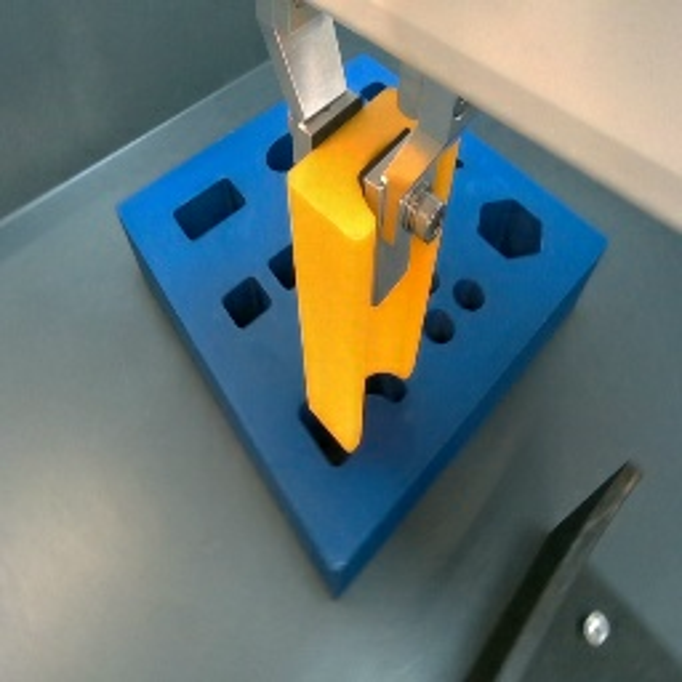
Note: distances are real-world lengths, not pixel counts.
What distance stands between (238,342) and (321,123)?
12.7 cm

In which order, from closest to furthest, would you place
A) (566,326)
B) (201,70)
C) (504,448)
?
(504,448) < (566,326) < (201,70)

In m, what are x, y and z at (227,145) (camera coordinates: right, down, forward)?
(-0.077, -0.107, 0.303)

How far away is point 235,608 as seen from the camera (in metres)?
0.214

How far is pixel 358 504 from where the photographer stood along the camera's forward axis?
188mm

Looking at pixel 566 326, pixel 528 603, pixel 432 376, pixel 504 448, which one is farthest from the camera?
pixel 566 326

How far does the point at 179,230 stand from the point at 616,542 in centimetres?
29.2

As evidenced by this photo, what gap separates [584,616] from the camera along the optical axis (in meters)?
0.203

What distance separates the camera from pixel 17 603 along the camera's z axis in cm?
21.5

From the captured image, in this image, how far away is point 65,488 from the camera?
0.242 meters

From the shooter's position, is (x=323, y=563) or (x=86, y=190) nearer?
(x=323, y=563)

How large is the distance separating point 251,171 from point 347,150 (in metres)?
0.186

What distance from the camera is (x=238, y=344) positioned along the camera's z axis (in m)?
0.227

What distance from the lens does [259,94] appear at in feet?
1.386

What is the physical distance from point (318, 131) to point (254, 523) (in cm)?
17.2

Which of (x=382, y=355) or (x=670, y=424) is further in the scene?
(x=670, y=424)

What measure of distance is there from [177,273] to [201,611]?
0.142 metres

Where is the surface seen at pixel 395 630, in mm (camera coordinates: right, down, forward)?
(32, 110, 210)

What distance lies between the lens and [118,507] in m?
0.237

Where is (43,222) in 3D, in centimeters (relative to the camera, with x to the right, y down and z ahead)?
(-24.0, -7.4, 34.2)

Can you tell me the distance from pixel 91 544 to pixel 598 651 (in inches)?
10.37

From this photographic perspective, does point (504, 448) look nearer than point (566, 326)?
Yes

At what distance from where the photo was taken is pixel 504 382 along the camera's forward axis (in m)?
0.239
